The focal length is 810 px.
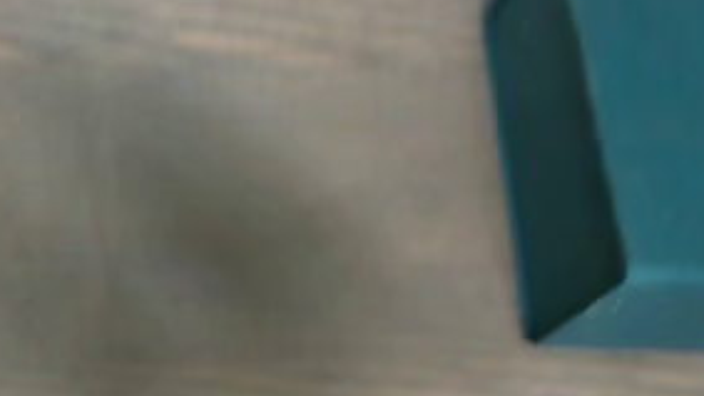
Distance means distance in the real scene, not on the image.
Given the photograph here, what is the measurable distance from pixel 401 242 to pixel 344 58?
10.5 centimetres

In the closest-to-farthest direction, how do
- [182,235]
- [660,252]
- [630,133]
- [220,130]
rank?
[660,252]
[630,133]
[182,235]
[220,130]

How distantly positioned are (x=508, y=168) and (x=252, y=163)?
12.4 centimetres

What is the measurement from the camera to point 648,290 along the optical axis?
320 mm

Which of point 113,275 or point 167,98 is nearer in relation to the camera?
point 113,275

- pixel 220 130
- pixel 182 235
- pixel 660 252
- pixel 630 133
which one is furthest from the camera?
pixel 220 130

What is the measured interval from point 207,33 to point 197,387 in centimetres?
18.5

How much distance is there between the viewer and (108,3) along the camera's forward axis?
415 millimetres

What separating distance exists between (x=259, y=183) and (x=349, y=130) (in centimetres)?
5.5

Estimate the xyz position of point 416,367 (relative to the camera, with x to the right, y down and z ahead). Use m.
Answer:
(0.027, 0.074, 0.362)

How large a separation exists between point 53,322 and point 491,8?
274 millimetres

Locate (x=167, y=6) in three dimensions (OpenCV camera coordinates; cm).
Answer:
(-9.7, -10.0, 42.2)

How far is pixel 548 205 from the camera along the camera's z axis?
371 millimetres

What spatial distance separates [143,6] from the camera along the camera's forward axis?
16.48 inches

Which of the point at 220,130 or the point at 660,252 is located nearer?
the point at 660,252

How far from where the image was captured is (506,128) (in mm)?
422

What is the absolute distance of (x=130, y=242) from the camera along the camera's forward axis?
0.358 meters

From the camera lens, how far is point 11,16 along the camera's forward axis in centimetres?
39.8

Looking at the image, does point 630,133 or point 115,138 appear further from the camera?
point 115,138

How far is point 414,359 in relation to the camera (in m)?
0.363

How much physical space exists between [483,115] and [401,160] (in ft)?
0.171

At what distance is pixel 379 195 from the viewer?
1.303ft

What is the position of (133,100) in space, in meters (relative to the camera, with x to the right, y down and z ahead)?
(-0.108, -0.048, 0.392)
